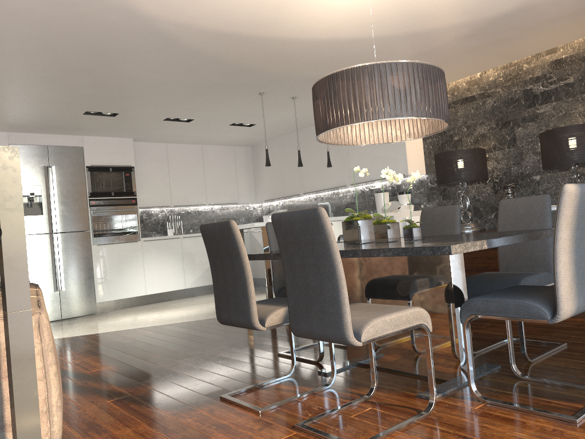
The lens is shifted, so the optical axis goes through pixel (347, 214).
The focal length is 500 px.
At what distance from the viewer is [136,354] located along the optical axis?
4.10 m

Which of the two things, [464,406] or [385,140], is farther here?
[385,140]

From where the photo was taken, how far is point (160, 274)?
763 centimetres

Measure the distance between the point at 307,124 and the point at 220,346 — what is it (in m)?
4.38

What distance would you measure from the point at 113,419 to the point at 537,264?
262cm

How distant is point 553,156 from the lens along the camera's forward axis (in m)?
4.77

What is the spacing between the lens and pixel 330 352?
2.82 m

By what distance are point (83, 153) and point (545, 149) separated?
6.05 m

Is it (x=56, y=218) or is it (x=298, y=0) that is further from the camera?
(x=56, y=218)

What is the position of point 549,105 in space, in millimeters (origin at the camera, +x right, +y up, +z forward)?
(2169, 1169, 5390)

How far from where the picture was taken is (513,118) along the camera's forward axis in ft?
18.7

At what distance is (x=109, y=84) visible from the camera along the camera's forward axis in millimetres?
4971

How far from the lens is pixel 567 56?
5223 mm

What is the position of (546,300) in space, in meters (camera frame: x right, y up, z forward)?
(0.86, -0.37, 2.19)

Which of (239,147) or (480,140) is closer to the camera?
(480,140)

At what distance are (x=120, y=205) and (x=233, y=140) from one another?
210 cm

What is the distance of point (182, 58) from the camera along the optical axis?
446 cm

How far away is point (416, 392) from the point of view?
2.56 meters

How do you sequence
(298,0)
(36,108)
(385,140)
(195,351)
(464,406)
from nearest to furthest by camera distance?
(464,406) < (385,140) < (298,0) < (195,351) < (36,108)

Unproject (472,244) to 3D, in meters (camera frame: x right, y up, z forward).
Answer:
(0.53, -0.13, 2.14)

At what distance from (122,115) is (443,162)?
3.92m

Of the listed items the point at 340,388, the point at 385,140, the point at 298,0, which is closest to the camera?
the point at 340,388

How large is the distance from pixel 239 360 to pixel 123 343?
65.5 inches
